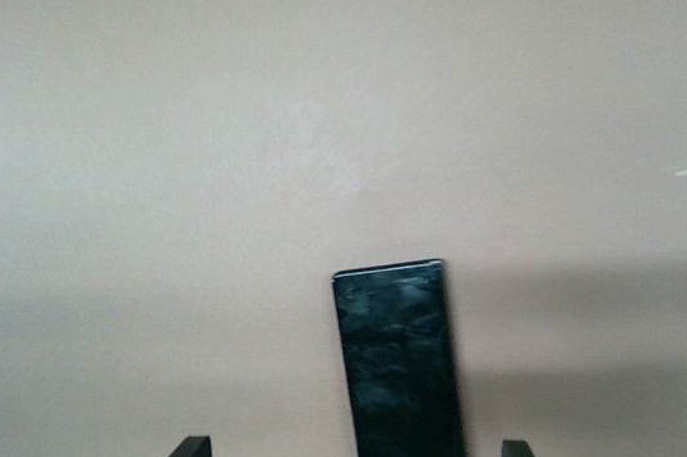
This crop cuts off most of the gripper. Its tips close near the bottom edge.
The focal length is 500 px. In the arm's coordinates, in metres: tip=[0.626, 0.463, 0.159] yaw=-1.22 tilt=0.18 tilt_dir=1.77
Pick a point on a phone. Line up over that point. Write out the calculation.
Phone: pixel (392, 308)
Going straight down, the gripper lands at: (417, 345)
Offset right in the image ≈ -0.016 m
Offset up in the image ≈ 0.024 m
Image right, in the arm's axes = (cos(yaw), sin(yaw)) = (cos(-1.22), sin(-1.22)) = (0.344, -0.939)
Image up, in the arm's axes = (-sin(yaw), cos(yaw)) = (0.939, 0.344)
Move = offset right * image right + offset up * image up = -0.016 * (0.344, -0.939) + 0.024 * (0.939, 0.344) = (0.017, 0.023) m
Goal = tip + move = (0.626, 0.463) + (0.017, 0.023) = (0.643, 0.486) m
Length of the move = sqrt(0.017^2 + 0.023^2) = 0.029 m
Lined up before the move (within 0.02 m)? 0.029 >= 0.02, so no
